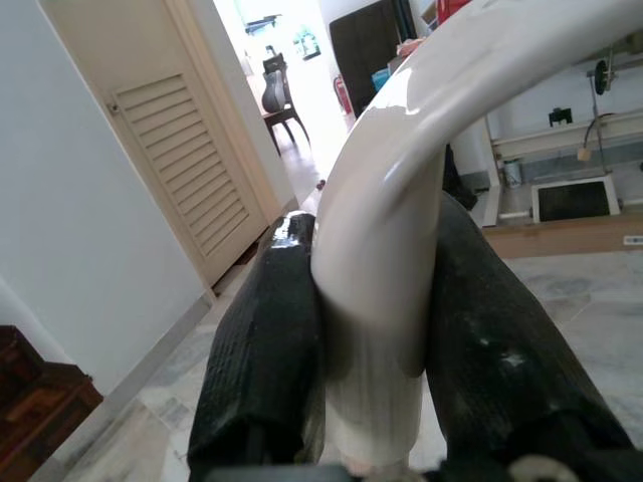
How far is the surface at x=132, y=464 from the surface at x=172, y=435? (in inches) Answer in a sentence.
I'd say 4.6 in.
Which sits closer to the camera, the surface at x=373, y=405 or the surface at x=132, y=464, in this frame? Tell me briefly.
The surface at x=373, y=405, by the look of it.
So how far is the surface at x=162, y=420 from the surface at x=176, y=450? (in inches) Answer in a sentence.
I'd say 5.7 in.
From this vantage point, how far off is the surface at x=162, y=420? (in inches) Tell me briefly.
Approximately 46.8 in.
